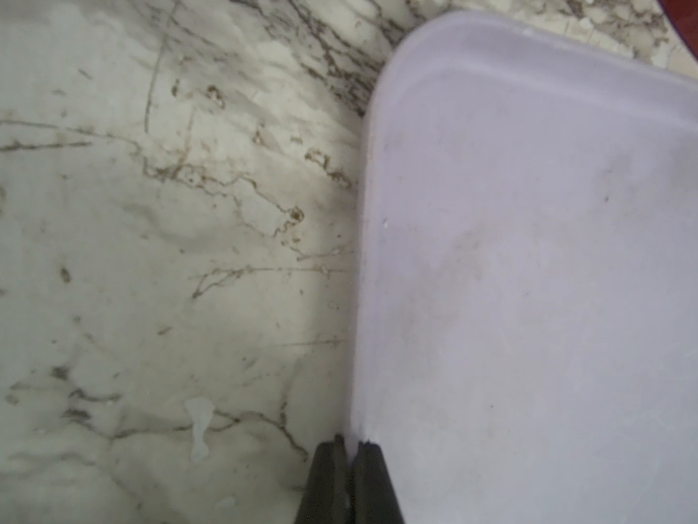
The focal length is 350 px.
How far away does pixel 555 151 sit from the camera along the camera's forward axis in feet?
0.38

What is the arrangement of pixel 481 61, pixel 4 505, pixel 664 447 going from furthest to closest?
pixel 664 447, pixel 481 61, pixel 4 505

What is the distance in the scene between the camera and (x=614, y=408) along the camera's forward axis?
0.13 meters

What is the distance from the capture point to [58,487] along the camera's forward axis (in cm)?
8.1

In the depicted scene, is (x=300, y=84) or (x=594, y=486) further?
(x=594, y=486)

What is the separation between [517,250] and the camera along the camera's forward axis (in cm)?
11.1

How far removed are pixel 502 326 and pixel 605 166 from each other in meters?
0.06

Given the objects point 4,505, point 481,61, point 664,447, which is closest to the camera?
point 4,505

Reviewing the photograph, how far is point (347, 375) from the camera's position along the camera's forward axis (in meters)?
0.10

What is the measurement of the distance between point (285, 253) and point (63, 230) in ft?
0.17

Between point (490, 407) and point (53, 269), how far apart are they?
123mm

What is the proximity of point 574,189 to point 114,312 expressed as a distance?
0.14m

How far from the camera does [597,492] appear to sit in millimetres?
125

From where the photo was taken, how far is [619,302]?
0.12m

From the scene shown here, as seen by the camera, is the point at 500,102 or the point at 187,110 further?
the point at 500,102

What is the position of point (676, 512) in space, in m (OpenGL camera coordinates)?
(0.128, -0.092, -0.139)

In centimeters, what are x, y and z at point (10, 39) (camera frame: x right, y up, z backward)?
(-7.4, 4.6, -7.6)

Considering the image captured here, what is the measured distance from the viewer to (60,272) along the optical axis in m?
0.08

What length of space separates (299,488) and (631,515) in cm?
12.6

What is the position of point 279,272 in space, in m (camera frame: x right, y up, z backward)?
(-0.019, -0.003, -0.095)

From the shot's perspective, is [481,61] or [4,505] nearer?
[4,505]

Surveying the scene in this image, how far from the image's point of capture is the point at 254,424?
94 mm

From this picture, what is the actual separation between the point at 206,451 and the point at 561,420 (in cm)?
11.1
